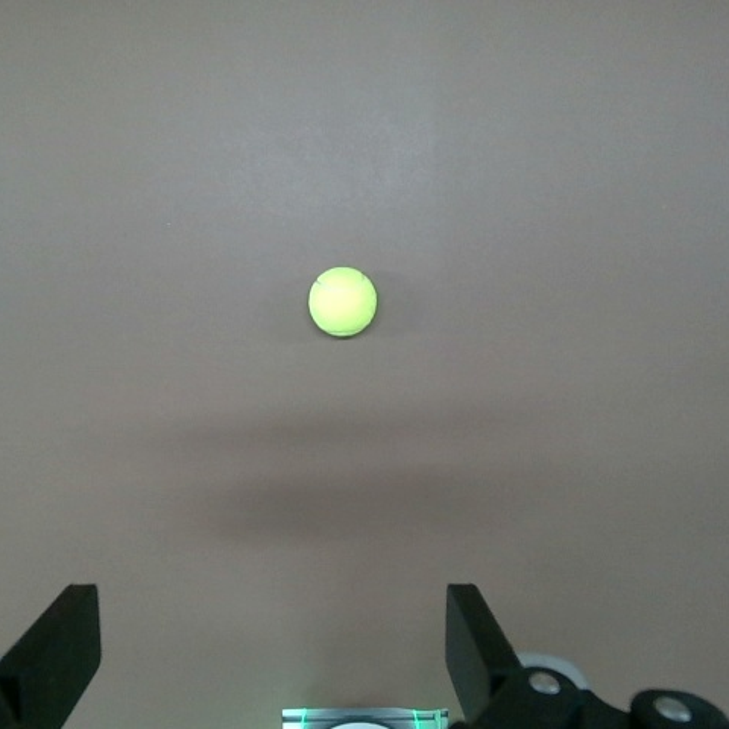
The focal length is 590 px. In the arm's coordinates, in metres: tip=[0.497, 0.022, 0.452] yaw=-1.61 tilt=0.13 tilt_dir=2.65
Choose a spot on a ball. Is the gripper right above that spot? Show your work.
Ball: at (340, 302)
Where the gripper would land: (326, 344)
Gap right in the image ≈ 0.015 m
Gap up in the image ≈ 0.045 m
Image right, in the arm's axes = (cos(yaw), sin(yaw)) = (cos(-1.61), sin(-1.61)) = (-0.039, -0.999)
Image up, in the arm's axes = (-sin(yaw), cos(yaw)) = (0.999, -0.039)
Move = gap right * image right + gap up * image up = 0.015 * (-0.039, -0.999) + 0.045 * (0.999, -0.039) = (0.044, -0.017) m
New position = tip + move = (0.497, 0.022) + (0.044, -0.017) = (0.541, 0.005) m
Distance to move = sqrt(0.044^2 + (-0.017)^2) = 0.047 m
Lined up (within 0.02 m)? 0.047 >= 0.02, so no
